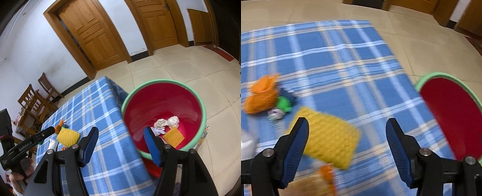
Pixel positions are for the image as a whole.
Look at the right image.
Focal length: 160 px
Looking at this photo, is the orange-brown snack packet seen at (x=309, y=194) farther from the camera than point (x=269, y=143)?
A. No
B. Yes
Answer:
A. No
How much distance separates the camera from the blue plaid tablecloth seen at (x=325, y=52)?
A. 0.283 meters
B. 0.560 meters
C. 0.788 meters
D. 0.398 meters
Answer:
A. 0.283 meters
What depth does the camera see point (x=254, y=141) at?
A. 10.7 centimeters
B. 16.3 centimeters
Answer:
B. 16.3 centimeters
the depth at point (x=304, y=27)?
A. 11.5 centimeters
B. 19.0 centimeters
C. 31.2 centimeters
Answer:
C. 31.2 centimeters
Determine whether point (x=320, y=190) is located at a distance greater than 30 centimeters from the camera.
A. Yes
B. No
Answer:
B. No
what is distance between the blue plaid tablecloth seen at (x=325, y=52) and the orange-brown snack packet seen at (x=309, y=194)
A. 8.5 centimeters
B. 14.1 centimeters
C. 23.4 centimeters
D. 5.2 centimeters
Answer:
C. 23.4 centimeters
